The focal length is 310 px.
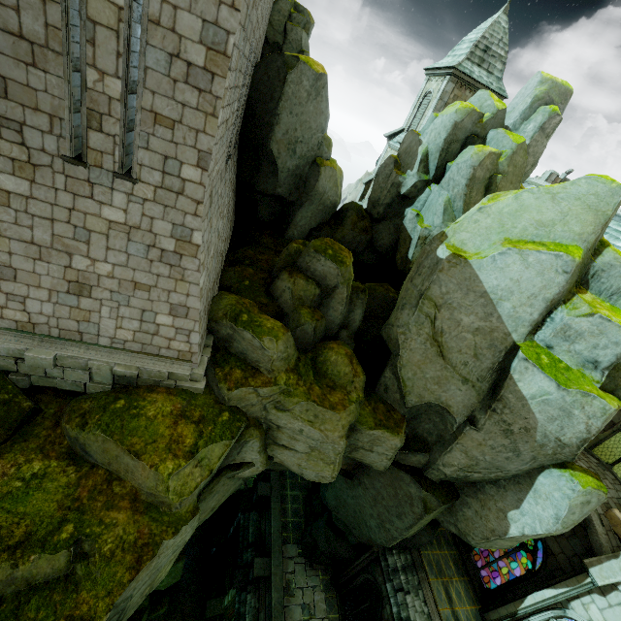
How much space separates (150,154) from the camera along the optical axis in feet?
21.9

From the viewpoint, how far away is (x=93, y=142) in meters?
6.42

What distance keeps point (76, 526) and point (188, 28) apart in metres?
10.0

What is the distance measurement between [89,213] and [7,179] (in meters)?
1.56

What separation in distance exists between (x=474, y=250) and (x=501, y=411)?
5.31 meters

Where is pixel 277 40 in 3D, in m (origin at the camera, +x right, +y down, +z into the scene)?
(-1.79, -14.88, 17.09)

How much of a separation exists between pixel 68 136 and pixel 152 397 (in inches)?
257

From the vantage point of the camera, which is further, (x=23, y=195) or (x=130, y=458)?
(x=130, y=458)

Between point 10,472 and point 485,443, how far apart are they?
13.0 metres

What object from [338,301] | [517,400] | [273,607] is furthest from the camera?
[273,607]

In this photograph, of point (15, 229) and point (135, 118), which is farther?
point (15, 229)

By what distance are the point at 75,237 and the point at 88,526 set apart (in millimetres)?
6365

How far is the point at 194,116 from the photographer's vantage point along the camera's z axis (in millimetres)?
6359

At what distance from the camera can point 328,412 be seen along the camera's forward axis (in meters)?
10.3

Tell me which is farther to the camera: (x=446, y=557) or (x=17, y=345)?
(x=446, y=557)

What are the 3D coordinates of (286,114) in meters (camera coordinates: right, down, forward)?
(-1.09, -8.94, 14.20)

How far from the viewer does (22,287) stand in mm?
7523

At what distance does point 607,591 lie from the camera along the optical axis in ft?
36.2

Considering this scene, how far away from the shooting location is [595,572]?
1090cm

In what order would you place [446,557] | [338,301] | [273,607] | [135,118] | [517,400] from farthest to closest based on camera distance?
[273,607], [446,557], [338,301], [517,400], [135,118]

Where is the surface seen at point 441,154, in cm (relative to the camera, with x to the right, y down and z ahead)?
(690, -823, 1641)

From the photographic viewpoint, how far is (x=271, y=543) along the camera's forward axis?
64.1 ft

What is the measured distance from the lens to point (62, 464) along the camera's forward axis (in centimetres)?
738
